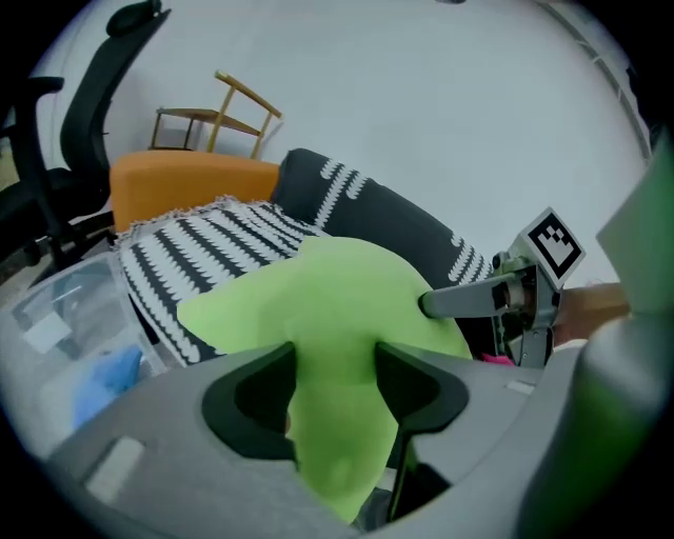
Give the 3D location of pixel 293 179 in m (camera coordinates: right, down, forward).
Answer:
(-0.176, -0.365, 0.595)

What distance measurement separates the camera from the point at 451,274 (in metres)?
0.541

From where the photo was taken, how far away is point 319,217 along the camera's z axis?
627 mm

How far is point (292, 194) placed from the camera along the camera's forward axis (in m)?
0.610

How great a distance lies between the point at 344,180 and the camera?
0.574 meters

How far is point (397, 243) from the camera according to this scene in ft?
1.900

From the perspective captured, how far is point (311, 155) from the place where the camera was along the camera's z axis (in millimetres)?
565

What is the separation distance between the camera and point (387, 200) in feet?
1.822

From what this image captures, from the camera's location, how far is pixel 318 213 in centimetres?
62.3

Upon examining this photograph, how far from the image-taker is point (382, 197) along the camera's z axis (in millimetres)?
555
